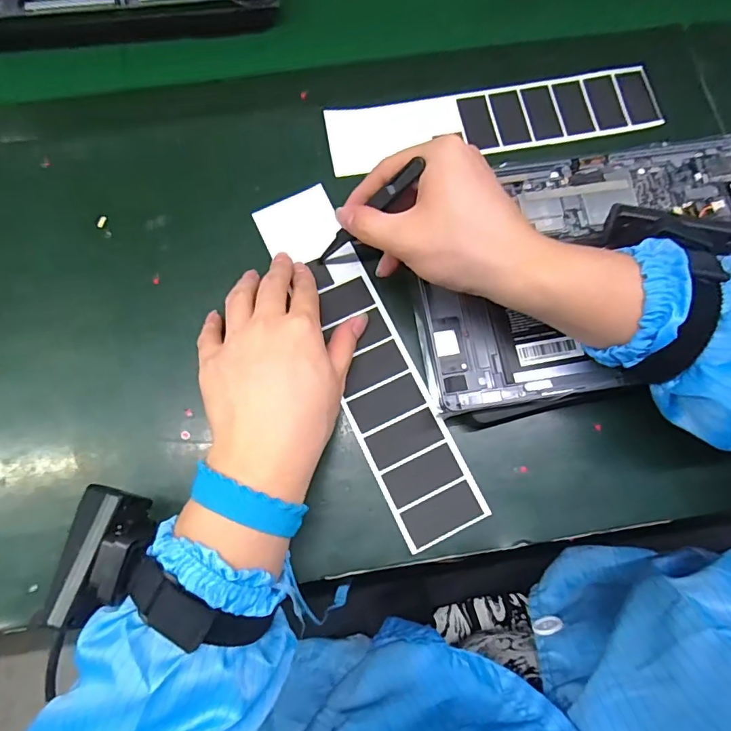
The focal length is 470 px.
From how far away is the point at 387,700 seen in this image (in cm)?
31.0

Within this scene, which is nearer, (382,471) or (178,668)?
(178,668)

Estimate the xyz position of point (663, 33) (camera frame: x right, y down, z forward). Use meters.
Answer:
(0.253, -0.282, 0.401)

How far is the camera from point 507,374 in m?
0.307

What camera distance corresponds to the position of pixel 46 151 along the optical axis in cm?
37.4

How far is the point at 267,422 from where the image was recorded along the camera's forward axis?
0.255 m

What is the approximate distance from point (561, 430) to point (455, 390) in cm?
8.8

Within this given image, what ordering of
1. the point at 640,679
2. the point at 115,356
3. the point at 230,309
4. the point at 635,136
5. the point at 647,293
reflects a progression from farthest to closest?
the point at 635,136 → the point at 115,356 → the point at 230,309 → the point at 647,293 → the point at 640,679

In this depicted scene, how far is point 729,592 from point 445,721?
168 mm

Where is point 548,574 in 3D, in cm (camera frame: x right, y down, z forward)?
(14.8, 16.9, 38.2)

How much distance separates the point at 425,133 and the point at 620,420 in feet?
0.866

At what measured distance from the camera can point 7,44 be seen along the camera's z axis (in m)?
0.390

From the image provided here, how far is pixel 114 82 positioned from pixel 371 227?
0.293 metres

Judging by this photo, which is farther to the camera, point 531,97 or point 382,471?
point 531,97

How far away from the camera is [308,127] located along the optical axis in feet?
1.234

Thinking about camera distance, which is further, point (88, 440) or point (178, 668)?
point (88, 440)

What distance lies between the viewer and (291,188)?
0.367 metres

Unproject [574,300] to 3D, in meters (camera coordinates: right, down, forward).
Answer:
(0.111, -0.034, 0.250)

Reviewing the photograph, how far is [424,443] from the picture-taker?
31.9cm

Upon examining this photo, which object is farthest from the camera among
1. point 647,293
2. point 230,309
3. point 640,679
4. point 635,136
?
point 635,136

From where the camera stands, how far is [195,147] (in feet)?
1.236

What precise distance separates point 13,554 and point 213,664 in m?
0.161

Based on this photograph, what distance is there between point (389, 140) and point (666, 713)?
0.382 meters
